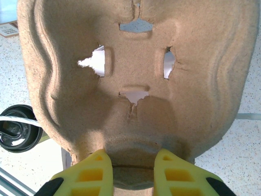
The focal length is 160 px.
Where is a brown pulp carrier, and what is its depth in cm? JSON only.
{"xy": [135, 61], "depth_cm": 10.4}
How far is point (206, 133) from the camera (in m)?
0.083
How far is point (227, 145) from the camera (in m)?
0.372
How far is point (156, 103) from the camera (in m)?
0.103
